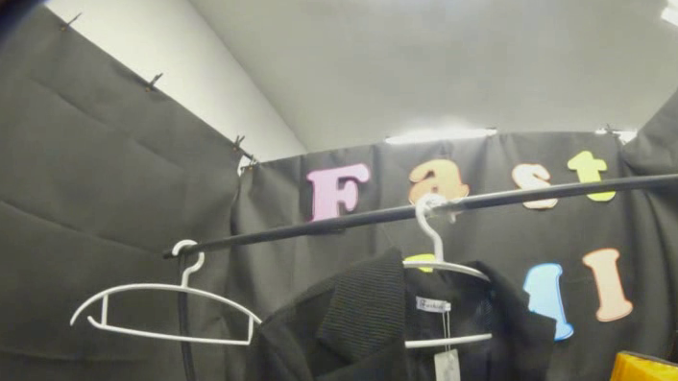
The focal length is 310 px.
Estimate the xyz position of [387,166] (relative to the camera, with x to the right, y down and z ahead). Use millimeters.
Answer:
(205, -120, 1309)

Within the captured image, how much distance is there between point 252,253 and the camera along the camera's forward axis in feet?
4.041

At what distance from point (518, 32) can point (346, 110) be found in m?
1.684

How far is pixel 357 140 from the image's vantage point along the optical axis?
3.123 m

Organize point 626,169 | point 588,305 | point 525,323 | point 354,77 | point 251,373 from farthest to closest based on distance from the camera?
point 354,77
point 626,169
point 588,305
point 525,323
point 251,373

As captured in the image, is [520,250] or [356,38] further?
[356,38]

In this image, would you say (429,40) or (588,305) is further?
(429,40)

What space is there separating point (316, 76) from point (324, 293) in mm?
2554

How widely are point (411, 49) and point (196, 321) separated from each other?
7.544 ft

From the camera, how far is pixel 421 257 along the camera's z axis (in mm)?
974

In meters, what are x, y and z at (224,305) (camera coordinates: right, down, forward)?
(-0.480, 0.499, 1.097)

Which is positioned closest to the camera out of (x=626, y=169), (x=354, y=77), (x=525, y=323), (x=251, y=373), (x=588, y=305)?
(x=251, y=373)

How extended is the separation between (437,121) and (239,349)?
249.4 centimetres

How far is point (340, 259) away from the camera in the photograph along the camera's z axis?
1.088 meters

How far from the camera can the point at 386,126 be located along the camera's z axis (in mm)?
2848

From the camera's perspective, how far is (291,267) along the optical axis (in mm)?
1147

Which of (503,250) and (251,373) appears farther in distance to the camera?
(503,250)

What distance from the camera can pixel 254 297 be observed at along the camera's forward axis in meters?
1.093

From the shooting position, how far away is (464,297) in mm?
361

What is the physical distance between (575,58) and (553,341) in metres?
2.346

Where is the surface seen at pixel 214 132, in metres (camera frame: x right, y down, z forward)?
(-0.635, -0.351, 1.462)

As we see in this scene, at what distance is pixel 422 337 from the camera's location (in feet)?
0.996

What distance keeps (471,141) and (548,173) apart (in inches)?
14.53
